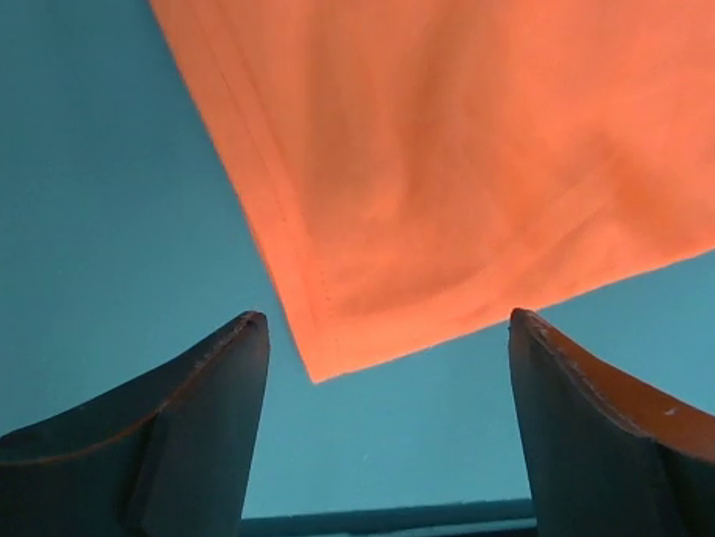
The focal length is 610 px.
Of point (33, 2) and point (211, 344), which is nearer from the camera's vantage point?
point (211, 344)

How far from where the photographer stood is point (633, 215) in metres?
0.22

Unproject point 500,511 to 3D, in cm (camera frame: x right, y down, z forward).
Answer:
(7.1, 12.0, 29.9)

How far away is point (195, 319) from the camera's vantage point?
8.44 inches

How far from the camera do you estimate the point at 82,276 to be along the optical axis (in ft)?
0.66

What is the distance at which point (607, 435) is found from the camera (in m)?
0.08

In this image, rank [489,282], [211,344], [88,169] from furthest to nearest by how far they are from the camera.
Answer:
1. [489,282]
2. [88,169]
3. [211,344]

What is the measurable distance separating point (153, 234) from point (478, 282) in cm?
11.6

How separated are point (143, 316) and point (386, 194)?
9.3cm

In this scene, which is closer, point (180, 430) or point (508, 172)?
point (180, 430)

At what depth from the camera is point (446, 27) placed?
0.18m

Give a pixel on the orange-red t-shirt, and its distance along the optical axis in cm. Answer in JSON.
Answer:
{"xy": [530, 92], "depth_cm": 19.2}

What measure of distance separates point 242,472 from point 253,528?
0.16 meters

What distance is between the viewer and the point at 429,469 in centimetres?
27.2

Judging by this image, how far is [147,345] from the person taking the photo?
0.22m

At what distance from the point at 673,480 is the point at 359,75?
14.7 cm

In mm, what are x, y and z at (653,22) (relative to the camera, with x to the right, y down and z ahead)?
(95, -79, 187)

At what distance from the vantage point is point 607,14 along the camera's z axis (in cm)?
18.3
